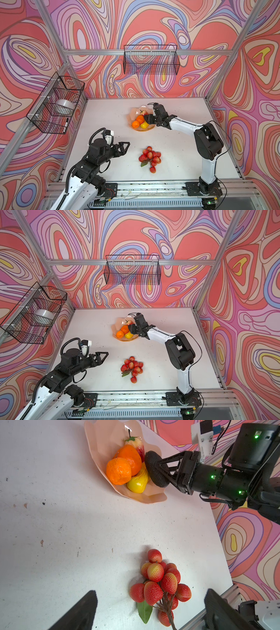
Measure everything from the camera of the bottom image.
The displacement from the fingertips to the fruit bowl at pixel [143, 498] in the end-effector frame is 1.1 cm left, 0.1 cm up and 29.1 cm forward.
